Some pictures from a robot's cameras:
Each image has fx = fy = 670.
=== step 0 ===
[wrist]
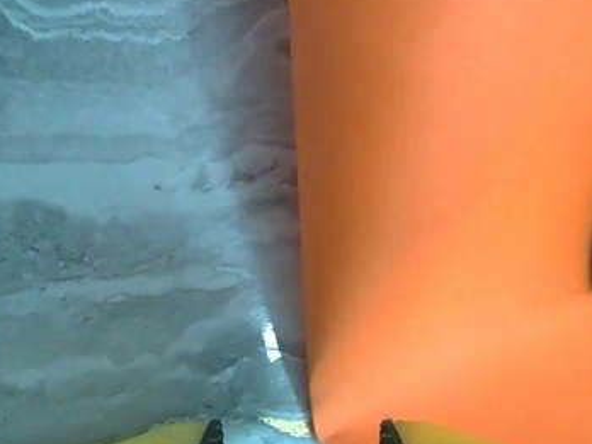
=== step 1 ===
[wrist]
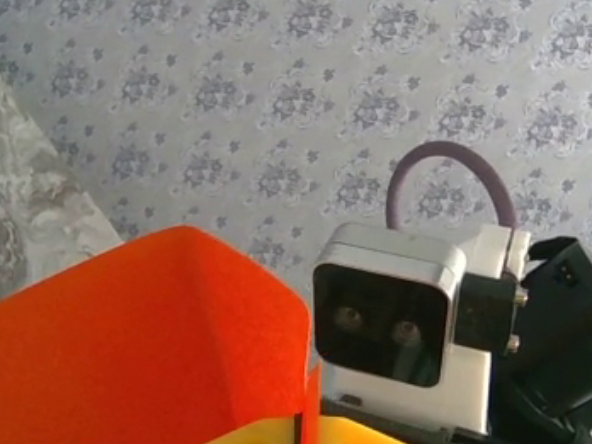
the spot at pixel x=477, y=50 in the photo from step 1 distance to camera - 25.6 inches
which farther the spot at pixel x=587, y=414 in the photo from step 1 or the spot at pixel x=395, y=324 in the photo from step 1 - the spot at pixel x=587, y=414 in the photo from step 1
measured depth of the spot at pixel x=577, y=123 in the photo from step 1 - 25.5 inches
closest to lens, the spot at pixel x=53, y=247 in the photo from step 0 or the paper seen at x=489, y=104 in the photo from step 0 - the spot at pixel x=53, y=247 in the photo from step 0
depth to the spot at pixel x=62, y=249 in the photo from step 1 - 24.6 inches
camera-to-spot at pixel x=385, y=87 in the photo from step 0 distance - 3.9 inches
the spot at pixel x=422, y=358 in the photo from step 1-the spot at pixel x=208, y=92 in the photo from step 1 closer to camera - the spot at pixel x=422, y=358 in the photo from step 1
